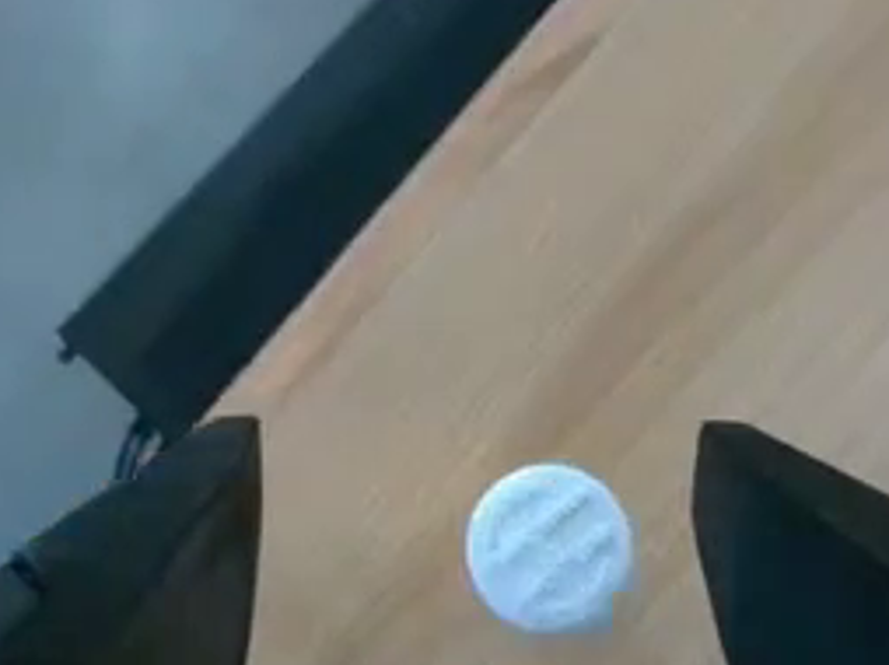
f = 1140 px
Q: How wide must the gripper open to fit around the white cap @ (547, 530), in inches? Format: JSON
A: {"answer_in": 0.7}
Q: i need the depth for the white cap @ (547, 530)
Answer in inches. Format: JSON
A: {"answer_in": 4.9}
